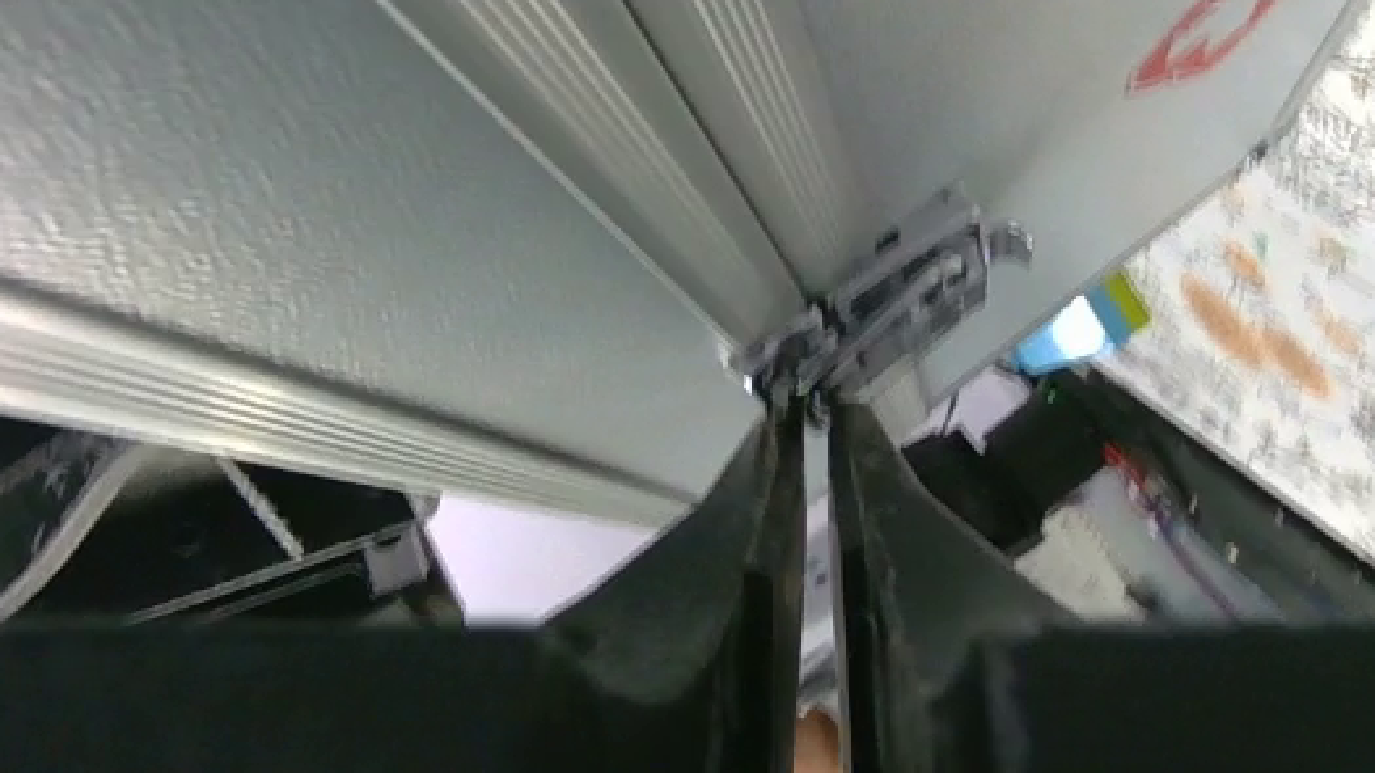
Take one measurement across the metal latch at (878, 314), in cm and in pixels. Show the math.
Actual size ≈ 3.3 cm
Edge pixels: (786, 391), (988, 224)
Size in the image = sqrt((988 - 786)^2 + (391 - 224)^2) = 262 px
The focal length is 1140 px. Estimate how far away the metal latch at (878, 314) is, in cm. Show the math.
Distance from the camera = focal length * actual size / size in the image = 1140 * 3.3 / 262 = 14.4 cm
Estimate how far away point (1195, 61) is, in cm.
16.5
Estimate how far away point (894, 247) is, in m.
0.140
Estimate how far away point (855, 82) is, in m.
0.099
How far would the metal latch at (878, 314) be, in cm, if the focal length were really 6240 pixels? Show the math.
Distance from the camera = focal length * actual size / size in the image = 6240 * 3.3 / 262 = 78.6 cm
